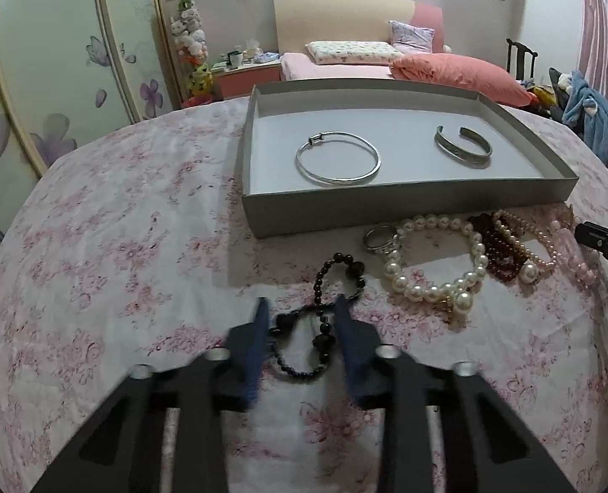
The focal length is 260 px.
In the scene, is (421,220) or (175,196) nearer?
(421,220)

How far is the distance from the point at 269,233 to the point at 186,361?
0.088m

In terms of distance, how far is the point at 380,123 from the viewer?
9.78 inches

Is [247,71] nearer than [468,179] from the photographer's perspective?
No

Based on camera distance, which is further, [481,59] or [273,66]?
[481,59]

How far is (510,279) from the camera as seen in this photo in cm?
12.6

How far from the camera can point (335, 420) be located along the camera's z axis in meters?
0.095

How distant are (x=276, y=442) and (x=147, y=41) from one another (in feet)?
6.781

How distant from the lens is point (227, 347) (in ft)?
0.256

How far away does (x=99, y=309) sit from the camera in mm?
129

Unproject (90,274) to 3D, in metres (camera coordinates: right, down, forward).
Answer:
(-0.160, 0.023, 0.146)

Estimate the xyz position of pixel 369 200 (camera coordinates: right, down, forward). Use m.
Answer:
(0.037, -0.026, 0.142)

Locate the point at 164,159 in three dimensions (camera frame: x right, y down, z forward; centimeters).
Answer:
(-14.4, -8.9, 23.0)

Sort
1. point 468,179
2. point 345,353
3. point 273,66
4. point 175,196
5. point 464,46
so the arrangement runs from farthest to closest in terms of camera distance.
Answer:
point 464,46, point 273,66, point 175,196, point 468,179, point 345,353

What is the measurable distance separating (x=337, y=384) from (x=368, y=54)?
1897 millimetres

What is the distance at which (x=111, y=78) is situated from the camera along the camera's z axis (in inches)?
33.36

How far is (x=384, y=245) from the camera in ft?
0.487

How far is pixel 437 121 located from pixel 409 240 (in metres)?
0.204

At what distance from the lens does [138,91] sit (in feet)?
3.608

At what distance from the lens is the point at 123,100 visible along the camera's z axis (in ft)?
3.266

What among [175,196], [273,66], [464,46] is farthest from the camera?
[464,46]

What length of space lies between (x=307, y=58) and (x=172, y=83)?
1082 millimetres

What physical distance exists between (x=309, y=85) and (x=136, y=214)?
0.233m
